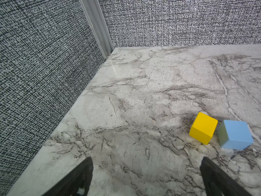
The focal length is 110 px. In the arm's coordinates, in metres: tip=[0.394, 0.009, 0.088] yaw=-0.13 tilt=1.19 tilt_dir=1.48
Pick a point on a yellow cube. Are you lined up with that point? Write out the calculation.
Yellow cube: at (203, 128)
Spot straight below the gripper: (151, 177)
Error right in the image ≈ 0.081 m
Error up in the image ≈ 0.052 m
Image right, in the arm's axes = (cos(yaw), sin(yaw)) = (cos(-0.13), sin(-0.13)) = (0.992, -0.130)
Image up, in the arm's axes = (-sin(yaw), cos(yaw)) = (0.130, 0.992)
Move = error right * image right + error up * image up = 0.081 * (0.992, -0.130) + 0.052 * (0.130, 0.992) = (0.087, 0.041) m
Goal = tip + move = (0.394, 0.009) + (0.087, 0.041) = (0.481, 0.050) m
Length of the move = sqrt(0.087^2 + 0.041^2) = 0.096 m
Lined up (within 0.02 m)? 0.096 >= 0.02, so no
